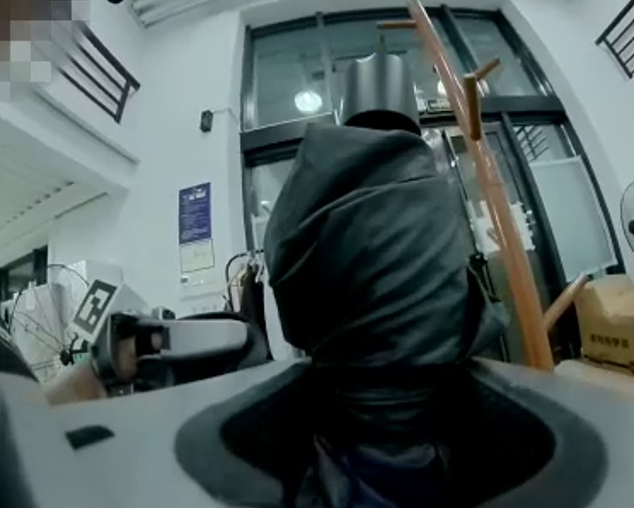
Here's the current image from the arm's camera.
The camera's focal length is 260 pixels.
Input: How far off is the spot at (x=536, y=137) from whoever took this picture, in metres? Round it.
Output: 1.9
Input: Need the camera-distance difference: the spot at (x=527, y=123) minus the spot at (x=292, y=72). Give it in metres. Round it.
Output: -0.6
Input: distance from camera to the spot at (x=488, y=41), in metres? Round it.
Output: 2.2
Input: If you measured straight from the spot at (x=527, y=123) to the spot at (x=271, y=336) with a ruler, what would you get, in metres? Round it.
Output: 3.0
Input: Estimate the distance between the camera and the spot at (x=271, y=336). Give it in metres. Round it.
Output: 1.4
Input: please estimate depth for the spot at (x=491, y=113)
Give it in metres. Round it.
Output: 1.9
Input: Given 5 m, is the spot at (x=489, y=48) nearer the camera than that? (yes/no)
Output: yes
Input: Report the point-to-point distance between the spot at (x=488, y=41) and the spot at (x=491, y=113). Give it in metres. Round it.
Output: 1.5
